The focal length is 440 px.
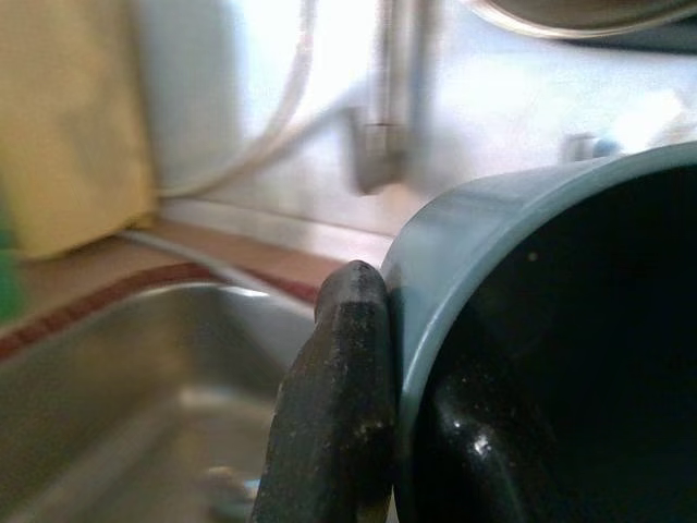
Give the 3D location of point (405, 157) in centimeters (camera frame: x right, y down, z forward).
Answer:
(5.2, -9.0, 39.2)

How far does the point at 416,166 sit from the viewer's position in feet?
1.303

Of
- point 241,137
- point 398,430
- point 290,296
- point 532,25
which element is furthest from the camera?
point 241,137

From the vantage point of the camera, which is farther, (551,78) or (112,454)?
(112,454)

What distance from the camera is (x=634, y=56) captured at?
304 millimetres

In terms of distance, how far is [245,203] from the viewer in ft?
1.616

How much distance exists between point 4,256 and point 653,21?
46.8 cm

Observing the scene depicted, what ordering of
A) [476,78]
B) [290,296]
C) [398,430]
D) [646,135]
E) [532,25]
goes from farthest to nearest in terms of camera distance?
[290,296], [476,78], [532,25], [646,135], [398,430]

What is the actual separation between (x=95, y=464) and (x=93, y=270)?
6.93 inches

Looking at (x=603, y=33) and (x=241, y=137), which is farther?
(x=241, y=137)

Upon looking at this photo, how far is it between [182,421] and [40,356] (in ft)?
0.518

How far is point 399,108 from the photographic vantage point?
14.53 inches

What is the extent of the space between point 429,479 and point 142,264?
1.426ft

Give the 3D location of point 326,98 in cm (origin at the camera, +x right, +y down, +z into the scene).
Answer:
(-2.0, -14.8, 40.6)

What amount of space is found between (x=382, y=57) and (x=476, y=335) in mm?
326

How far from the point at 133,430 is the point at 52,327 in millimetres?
136

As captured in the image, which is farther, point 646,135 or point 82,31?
point 82,31

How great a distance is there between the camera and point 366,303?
0.235ft

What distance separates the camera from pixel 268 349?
43.4 cm

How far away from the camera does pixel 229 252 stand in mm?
475

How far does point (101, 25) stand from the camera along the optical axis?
0.408m

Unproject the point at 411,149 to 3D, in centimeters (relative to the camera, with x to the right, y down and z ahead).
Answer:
(5.7, -9.7, 39.3)

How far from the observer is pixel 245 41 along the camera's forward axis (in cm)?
42.0
